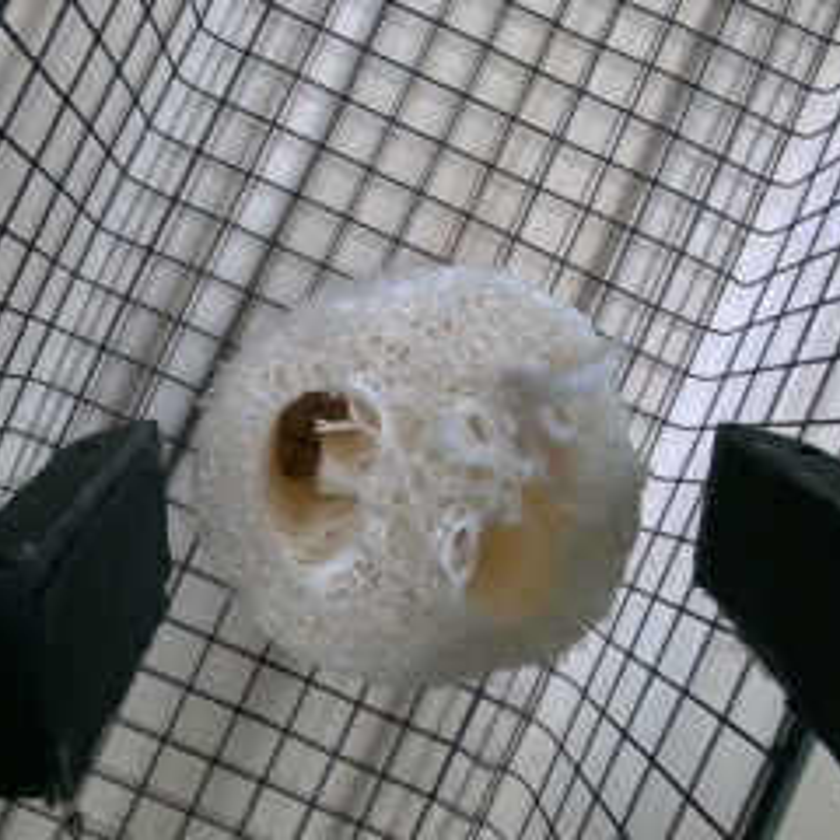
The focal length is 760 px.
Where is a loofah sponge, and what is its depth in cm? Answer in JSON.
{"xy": [421, 477], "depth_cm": 10.1}
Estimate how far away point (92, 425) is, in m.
0.179
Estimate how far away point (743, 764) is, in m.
0.184
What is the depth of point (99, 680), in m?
0.076
